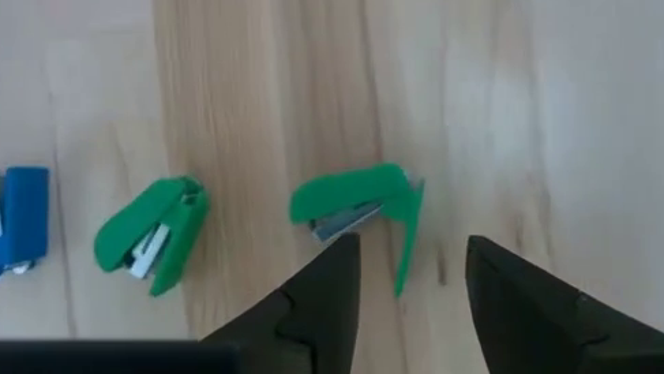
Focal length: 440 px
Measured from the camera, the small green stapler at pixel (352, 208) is 13.8 centimetres away.
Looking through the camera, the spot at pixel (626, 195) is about 13.5 centimetres away.
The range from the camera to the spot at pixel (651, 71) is 13.2 centimetres.
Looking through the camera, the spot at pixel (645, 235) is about 13.5 centimetres away.
